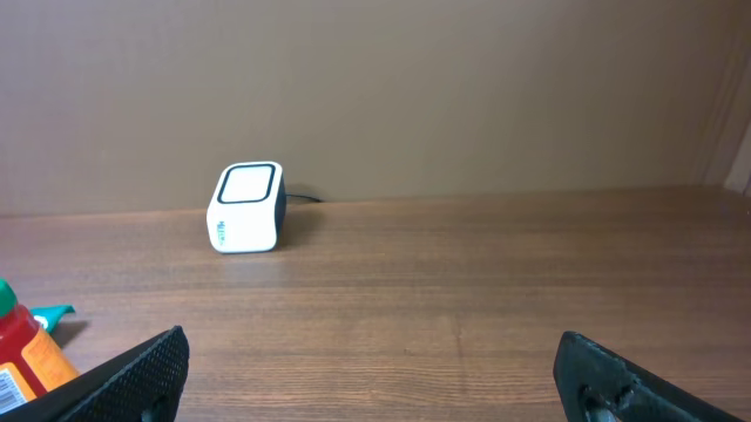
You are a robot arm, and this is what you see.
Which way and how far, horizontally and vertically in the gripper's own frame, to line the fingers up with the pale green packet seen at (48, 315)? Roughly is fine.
32 cm to the left; 18 cm down
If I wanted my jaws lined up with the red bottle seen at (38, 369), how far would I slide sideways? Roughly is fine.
18 cm to the left
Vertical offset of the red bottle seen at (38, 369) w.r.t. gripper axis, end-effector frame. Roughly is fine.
9 cm down
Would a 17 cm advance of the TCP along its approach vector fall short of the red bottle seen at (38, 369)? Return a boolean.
false
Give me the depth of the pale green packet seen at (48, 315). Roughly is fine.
38 cm
